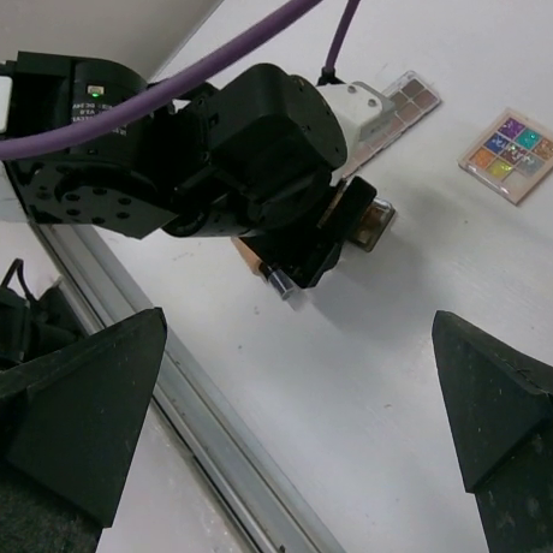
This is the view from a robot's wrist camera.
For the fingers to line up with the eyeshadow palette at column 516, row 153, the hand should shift 188 millimetres to the right.
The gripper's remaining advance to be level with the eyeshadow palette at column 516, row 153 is 272 millimetres.
